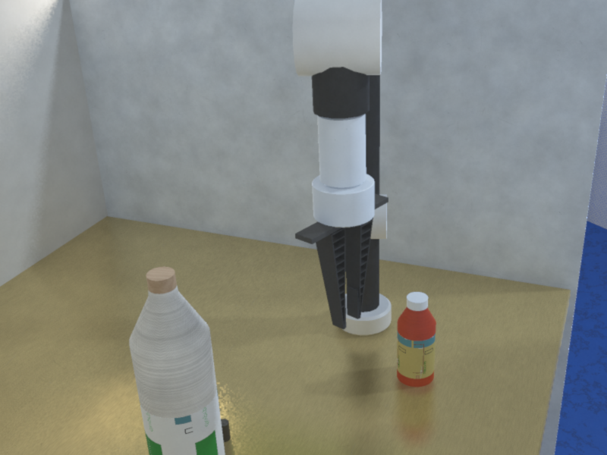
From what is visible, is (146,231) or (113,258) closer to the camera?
(113,258)

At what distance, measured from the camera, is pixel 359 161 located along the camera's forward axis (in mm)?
704

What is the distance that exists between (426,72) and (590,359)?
5.662ft

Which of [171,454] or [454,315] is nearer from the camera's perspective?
[171,454]

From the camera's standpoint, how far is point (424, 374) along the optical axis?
105.7cm

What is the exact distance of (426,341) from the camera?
3.390 ft

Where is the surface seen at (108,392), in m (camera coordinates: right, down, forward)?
(-0.291, 0.246, 1.087)

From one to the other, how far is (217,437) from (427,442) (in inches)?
11.48

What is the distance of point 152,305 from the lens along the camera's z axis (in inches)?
30.13

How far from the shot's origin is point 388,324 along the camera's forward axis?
47.29 inches

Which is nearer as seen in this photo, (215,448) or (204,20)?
(215,448)

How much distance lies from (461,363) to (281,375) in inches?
10.80

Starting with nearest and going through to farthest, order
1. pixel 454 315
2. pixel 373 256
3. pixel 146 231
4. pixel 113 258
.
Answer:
pixel 373 256 < pixel 454 315 < pixel 113 258 < pixel 146 231

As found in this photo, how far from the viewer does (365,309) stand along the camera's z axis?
3.891ft

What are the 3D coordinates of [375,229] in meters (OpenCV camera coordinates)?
(0.109, 0.003, 1.111)

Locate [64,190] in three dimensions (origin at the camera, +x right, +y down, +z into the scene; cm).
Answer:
(-49.8, -7.7, 151.8)

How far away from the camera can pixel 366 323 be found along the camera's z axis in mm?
1174

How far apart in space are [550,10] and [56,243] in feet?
3.43

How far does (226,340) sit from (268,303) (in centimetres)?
12.7

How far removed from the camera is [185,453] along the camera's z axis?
818mm

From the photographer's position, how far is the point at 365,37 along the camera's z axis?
2.076 ft

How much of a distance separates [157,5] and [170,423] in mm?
872

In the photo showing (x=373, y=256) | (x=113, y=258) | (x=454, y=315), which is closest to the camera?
(x=373, y=256)
